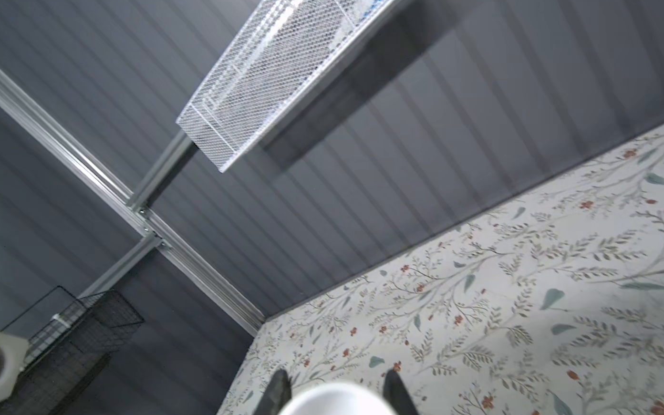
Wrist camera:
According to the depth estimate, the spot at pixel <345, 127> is 59.0 cm from the camera.
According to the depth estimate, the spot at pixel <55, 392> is 55.9 cm from the camera.
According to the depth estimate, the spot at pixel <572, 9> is 40.8 cm from the camera.
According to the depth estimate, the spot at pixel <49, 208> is 74.9 cm from the camera.
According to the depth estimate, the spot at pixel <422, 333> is 46.8 cm from the camera.
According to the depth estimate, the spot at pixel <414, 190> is 61.7 cm from the camera.
